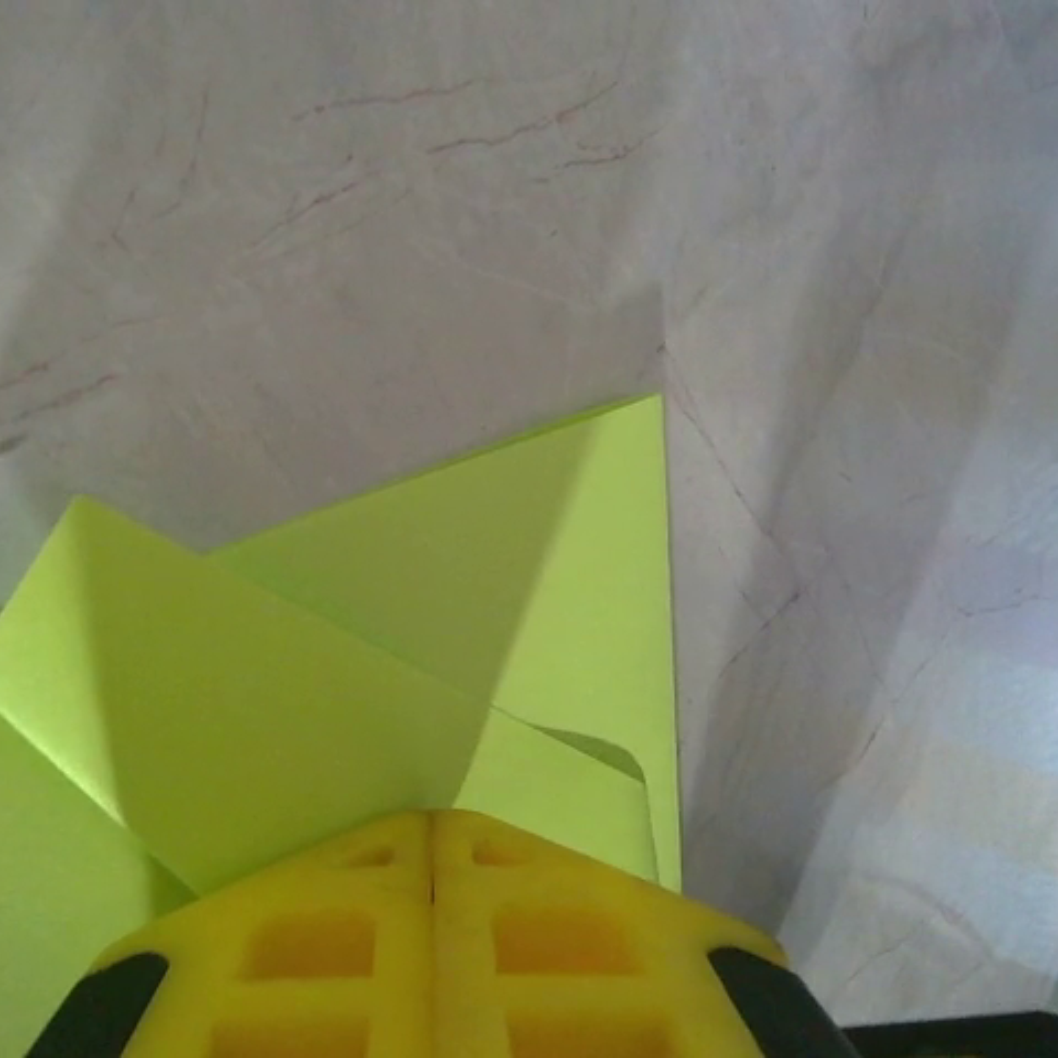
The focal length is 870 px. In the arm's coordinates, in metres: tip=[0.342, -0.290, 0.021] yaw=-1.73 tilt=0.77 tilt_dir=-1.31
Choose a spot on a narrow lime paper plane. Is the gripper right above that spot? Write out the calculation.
Narrow lime paper plane: pixel (448, 638)
Spot straight below the gripper: (416, 850)
Error right in the image ≈ 0.003 m
Error up in the image ≈ 0.024 m
Image right, in the arm's axes = (cos(yaw), sin(yaw)) = (cos(-1.73), sin(-1.73)) = (-0.159, -0.987)
Image up, in the arm's axes = (-sin(yaw), cos(yaw)) = (0.987, -0.159)
Move = error right * image right + error up * image up = 0.003 * (-0.159, -0.987) + 0.024 * (0.987, -0.159) = (0.023, -0.007) m
New position = tip + move = (0.342, -0.290) + (0.023, -0.007) = (0.365, -0.297) m
Length of the move = sqrt(0.023^2 + (-0.007)^2) = 0.024 m
Lined up (within 0.02 m)? 0.024 >= 0.02, so no
